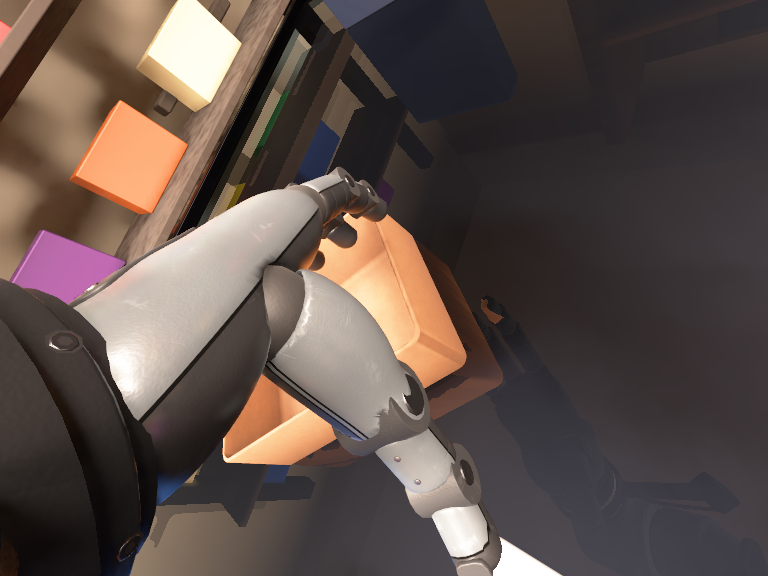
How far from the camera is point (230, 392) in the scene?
0.07 m

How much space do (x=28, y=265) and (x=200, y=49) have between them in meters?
0.90

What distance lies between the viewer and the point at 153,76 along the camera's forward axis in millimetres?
1280

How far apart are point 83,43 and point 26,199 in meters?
0.71

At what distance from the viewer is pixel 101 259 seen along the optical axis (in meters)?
1.14

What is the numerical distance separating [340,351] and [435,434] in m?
0.05

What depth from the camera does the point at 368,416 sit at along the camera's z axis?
96mm

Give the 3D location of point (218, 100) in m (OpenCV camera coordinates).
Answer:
(-0.583, -0.660, 1.266)

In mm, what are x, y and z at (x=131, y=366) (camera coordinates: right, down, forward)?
(-39, 12, 55)

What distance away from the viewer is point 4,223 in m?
1.43

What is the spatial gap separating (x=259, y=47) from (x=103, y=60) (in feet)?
2.98

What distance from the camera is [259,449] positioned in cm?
24.9

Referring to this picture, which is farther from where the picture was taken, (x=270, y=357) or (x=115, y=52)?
(x=115, y=52)

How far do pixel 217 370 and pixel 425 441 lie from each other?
2.67 inches

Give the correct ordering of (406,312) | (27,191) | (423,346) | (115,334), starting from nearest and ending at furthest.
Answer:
(115,334)
(423,346)
(406,312)
(27,191)

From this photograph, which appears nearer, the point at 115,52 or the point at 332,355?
the point at 332,355

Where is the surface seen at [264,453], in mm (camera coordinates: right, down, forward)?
(-85, 118, 257)

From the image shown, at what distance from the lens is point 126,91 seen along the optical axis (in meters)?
1.66

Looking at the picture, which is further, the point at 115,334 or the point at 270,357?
the point at 270,357

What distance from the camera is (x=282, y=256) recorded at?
0.09 m

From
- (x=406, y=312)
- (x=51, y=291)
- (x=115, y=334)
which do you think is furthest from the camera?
(x=51, y=291)

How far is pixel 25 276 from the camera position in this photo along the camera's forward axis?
40.15 inches

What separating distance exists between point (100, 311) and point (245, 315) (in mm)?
23
